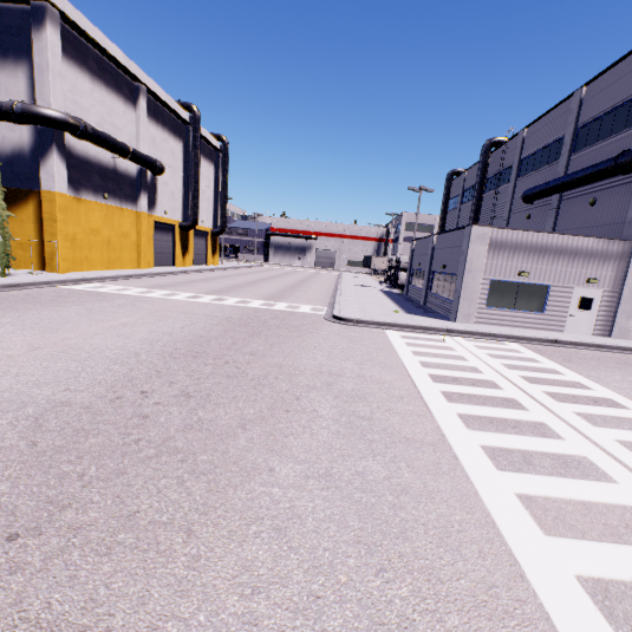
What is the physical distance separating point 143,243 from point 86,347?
27187 mm

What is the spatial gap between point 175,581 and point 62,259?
27.0m

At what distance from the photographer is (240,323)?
15.5 meters

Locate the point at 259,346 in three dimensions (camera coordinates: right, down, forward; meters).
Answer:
(-1.77, 1.00, 11.92)

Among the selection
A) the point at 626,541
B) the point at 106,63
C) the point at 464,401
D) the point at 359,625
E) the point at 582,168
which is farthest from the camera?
the point at 106,63

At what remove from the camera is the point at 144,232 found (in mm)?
34763

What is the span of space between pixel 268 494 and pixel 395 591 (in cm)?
187

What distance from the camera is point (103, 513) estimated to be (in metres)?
4.07

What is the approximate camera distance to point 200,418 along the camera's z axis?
6549 mm

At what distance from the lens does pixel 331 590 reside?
3.29 metres

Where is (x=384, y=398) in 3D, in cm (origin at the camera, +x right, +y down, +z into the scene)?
(154, 186, 828)

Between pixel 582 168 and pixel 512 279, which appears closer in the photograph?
pixel 512 279

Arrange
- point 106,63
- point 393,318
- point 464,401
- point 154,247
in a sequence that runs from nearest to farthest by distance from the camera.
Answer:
point 464,401
point 393,318
point 106,63
point 154,247

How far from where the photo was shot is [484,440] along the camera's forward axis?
21.7ft

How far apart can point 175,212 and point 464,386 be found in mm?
39321

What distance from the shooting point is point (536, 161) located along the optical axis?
30.2m

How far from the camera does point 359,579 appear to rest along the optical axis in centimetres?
343

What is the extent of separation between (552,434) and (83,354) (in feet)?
35.3

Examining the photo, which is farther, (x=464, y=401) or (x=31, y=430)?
(x=464, y=401)

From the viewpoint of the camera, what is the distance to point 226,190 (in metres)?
51.9

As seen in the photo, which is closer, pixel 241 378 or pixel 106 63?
pixel 241 378

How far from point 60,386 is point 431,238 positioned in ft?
81.0

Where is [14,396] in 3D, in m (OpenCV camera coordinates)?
(-5.36, 1.45, 6.84)
